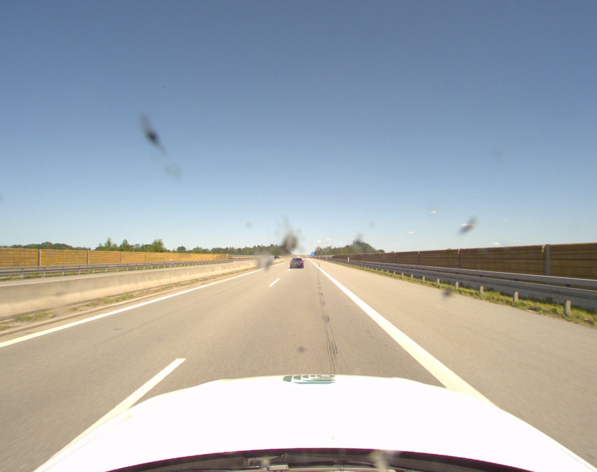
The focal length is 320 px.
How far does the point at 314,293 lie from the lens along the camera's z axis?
42.6 feet

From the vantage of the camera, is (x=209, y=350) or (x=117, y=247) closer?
(x=209, y=350)

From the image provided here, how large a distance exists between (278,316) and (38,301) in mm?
6656

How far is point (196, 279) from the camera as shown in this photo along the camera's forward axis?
67.2 feet

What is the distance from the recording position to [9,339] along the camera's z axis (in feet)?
20.0

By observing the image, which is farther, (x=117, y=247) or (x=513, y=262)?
(x=117, y=247)

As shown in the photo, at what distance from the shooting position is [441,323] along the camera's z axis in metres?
6.94

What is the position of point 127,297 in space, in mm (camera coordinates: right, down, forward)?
(-6413, 2302, 12014)

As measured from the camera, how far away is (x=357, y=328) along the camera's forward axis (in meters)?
6.58

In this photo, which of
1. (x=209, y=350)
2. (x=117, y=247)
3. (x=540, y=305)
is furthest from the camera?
(x=117, y=247)

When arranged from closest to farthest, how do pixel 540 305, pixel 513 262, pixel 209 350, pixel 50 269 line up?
1. pixel 209 350
2. pixel 540 305
3. pixel 513 262
4. pixel 50 269

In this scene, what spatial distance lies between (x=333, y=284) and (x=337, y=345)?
11909 millimetres

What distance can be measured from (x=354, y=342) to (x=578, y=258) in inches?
331

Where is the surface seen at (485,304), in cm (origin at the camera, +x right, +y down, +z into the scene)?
(565, 206, 945)

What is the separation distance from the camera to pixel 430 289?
556 inches

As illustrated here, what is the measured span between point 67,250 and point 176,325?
3020 cm

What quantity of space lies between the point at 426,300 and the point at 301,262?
29.1m

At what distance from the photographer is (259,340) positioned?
5801 mm

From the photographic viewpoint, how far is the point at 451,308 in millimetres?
8855

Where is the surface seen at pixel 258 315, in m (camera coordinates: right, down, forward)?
(-1.03, 2.05, 8.19)

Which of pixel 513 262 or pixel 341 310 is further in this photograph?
pixel 513 262

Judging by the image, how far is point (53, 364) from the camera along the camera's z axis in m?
4.60

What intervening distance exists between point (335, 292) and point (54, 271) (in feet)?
83.6
